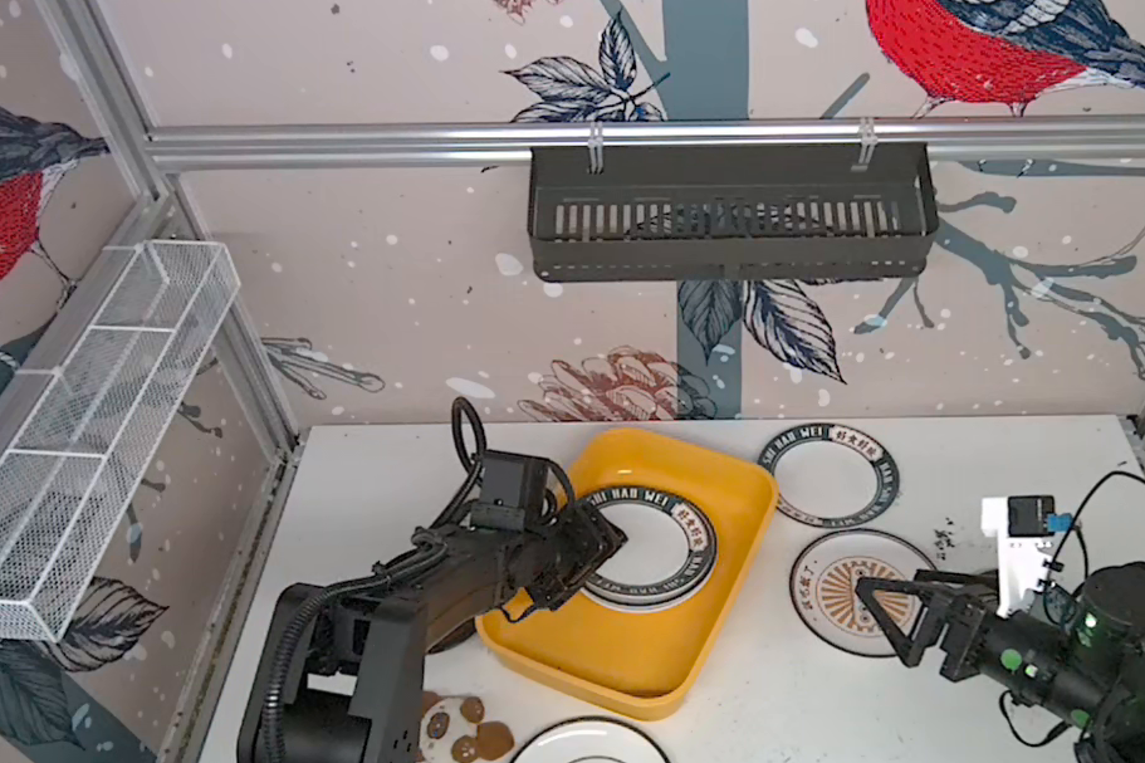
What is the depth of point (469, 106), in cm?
94.1
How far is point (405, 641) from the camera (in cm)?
55.8
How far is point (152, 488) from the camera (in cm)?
99.7
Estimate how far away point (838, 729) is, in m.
0.952
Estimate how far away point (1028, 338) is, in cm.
117.3
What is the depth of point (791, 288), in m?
1.118
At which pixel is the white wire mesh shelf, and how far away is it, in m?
(175, 293), 0.939 m
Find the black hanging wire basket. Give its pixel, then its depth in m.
(864, 209), 0.954 m
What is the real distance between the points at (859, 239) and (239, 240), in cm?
70.0
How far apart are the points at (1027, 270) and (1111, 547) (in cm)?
34.9
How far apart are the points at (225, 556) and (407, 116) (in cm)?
58.8
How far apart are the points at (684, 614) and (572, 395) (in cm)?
37.5
